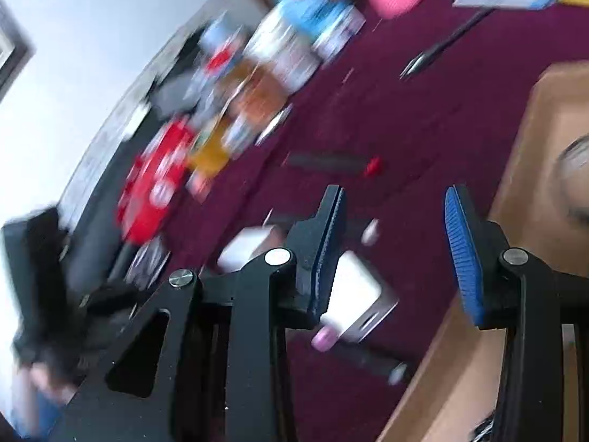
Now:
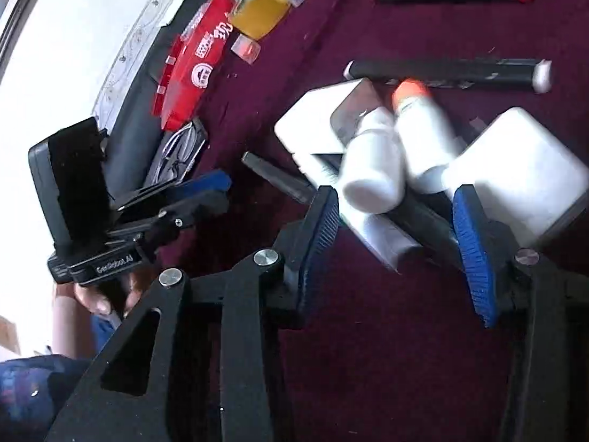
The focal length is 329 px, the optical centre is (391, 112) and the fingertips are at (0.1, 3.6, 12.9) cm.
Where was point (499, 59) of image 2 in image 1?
[347, 220]
